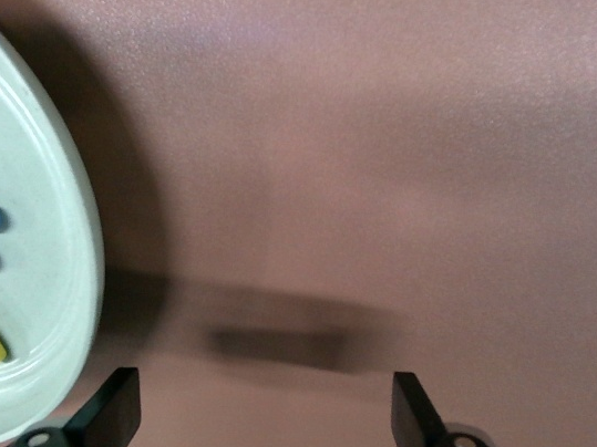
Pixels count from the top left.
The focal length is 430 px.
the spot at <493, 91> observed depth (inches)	5.3
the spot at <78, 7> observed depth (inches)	5.5
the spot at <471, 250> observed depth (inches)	6.0
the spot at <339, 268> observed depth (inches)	6.3
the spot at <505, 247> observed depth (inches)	6.0
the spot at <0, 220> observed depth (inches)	6.4
